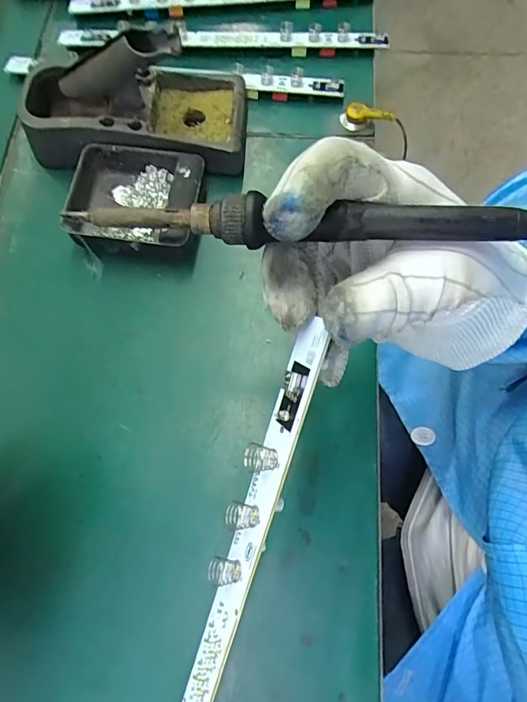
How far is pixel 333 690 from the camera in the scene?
0.262 m

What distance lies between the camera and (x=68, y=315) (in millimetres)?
339

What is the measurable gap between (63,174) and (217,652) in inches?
14.15

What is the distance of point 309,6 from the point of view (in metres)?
0.440

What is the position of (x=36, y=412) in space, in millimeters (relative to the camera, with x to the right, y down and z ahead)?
(-155, 42, 320)

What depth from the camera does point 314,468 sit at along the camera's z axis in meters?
0.303

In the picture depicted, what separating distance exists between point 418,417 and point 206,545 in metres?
0.220

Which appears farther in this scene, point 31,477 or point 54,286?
point 54,286

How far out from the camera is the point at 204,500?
0.985ft

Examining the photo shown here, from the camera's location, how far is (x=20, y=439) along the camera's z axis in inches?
12.33

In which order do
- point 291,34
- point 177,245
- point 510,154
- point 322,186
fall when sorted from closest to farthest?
point 322,186 → point 177,245 → point 291,34 → point 510,154

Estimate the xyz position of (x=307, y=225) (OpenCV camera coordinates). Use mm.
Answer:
(15, -43, 160)

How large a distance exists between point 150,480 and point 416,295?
21.2 centimetres

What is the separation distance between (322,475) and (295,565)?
0.056 m

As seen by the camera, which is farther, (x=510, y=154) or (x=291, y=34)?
(x=510, y=154)

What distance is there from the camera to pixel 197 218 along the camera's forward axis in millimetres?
188

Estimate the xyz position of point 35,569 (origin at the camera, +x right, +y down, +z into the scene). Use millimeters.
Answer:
(-141, 135, 289)

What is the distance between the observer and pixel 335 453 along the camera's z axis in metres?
0.304

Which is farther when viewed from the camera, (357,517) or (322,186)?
(357,517)

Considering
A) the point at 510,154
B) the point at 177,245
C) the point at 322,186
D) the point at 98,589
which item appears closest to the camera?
the point at 322,186

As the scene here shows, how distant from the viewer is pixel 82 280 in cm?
34.3

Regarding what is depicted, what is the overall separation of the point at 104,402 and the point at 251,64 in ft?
1.015

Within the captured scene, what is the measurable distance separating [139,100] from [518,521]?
0.376 m
